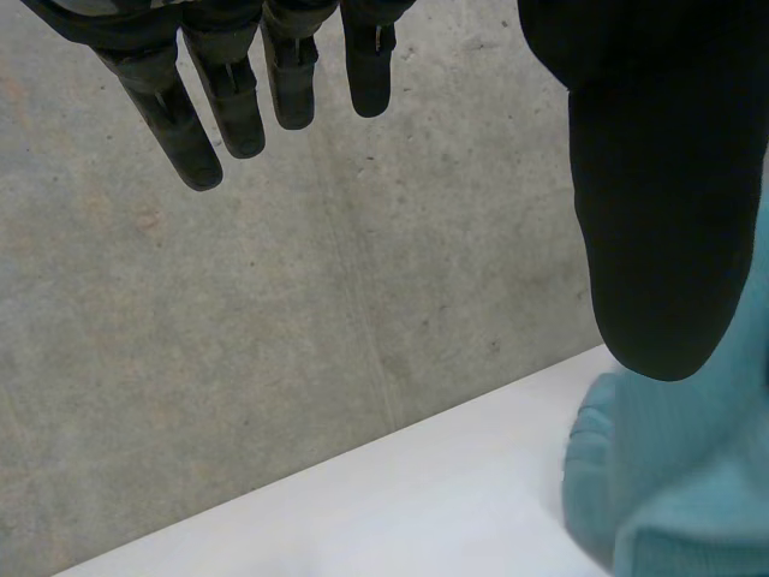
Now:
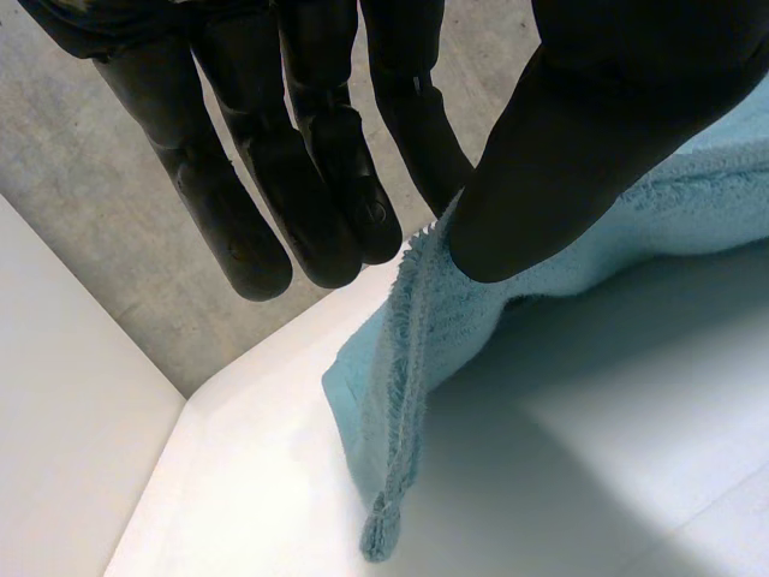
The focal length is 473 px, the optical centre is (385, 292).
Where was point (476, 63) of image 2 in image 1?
[381, 343]
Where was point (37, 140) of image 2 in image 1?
out of view
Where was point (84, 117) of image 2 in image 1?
[3, 307]
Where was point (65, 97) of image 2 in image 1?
out of view
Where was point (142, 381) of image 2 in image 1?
out of view
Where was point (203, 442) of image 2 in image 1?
out of view
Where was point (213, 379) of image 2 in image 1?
out of view
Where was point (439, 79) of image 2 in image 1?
[346, 349]
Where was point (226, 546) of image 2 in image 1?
out of view
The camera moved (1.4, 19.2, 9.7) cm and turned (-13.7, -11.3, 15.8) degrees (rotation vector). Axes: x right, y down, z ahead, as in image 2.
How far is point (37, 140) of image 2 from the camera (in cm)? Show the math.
In image 1: out of view, so can't triangulate
Depth ≈ 55.1 cm
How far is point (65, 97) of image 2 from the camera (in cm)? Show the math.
In image 1: out of view, so can't triangulate
Depth ≈ 54.7 cm
